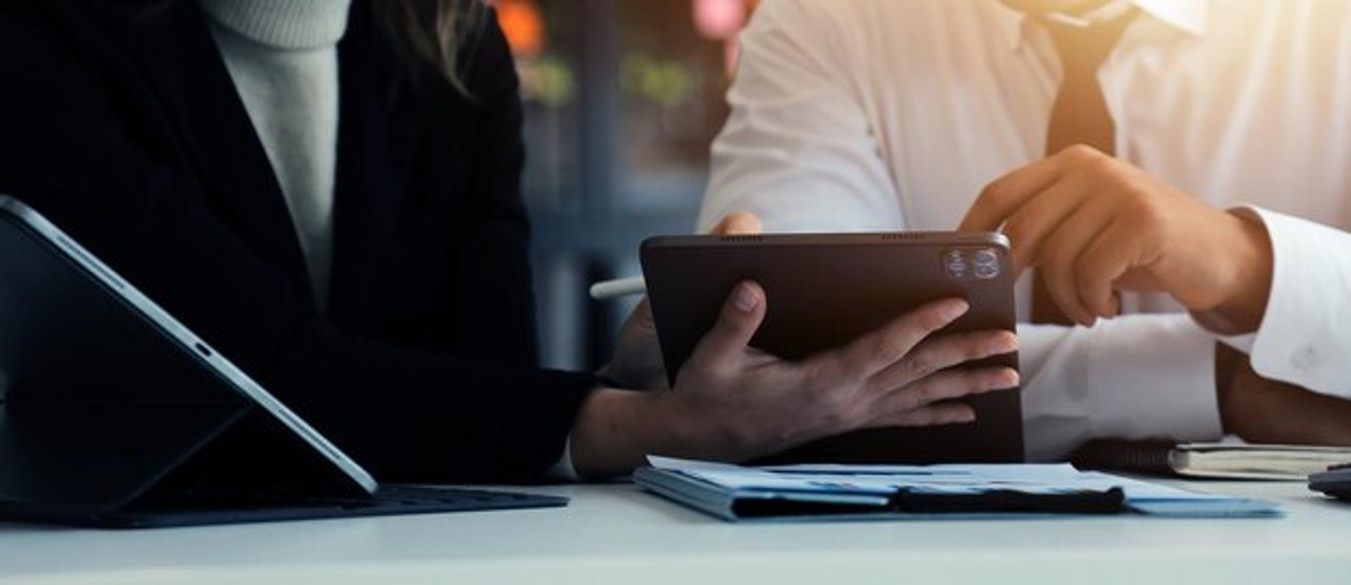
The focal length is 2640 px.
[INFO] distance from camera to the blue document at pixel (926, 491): 114 centimetres
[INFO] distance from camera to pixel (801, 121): 186 centimetres
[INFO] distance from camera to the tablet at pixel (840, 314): 132 centimetres
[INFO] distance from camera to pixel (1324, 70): 174 centimetres
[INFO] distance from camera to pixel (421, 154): 171 centimetres
